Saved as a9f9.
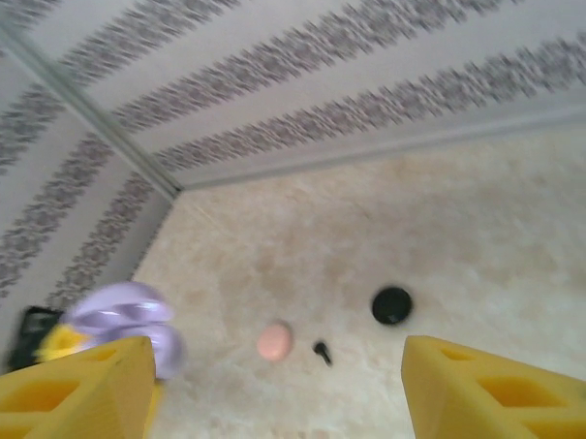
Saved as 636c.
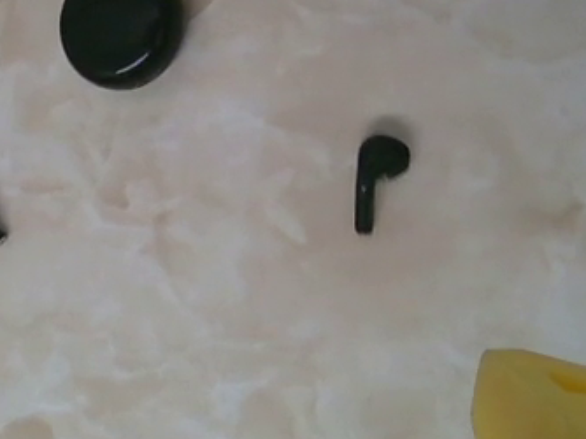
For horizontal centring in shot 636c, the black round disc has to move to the right.
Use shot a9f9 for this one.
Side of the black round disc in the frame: right.
